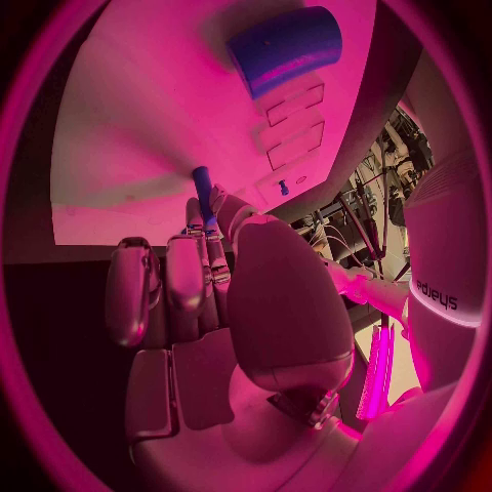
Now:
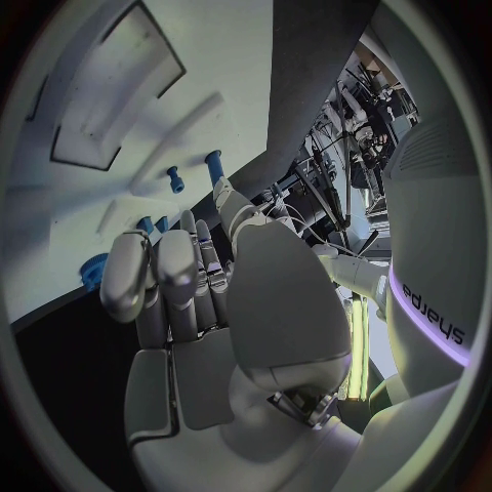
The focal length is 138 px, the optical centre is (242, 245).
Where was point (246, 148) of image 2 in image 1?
[316, 177]
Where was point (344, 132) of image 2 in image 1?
[385, 166]
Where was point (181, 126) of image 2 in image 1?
[297, 159]
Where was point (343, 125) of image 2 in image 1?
[383, 158]
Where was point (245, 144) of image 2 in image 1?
[316, 174]
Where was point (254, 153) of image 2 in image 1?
[318, 181]
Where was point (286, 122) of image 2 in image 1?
[341, 163]
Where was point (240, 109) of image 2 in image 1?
[322, 155]
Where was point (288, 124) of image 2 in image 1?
[342, 164]
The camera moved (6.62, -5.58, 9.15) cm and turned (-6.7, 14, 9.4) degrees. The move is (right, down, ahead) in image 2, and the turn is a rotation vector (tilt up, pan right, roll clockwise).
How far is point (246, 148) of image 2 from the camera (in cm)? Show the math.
In image 1: (316, 177)
Lens distortion: too large to triangulate
Depth ≈ 18.7 cm
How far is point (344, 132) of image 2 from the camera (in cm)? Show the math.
In image 1: (385, 166)
Lens distortion: too large to triangulate
Depth ≈ 42.6 cm
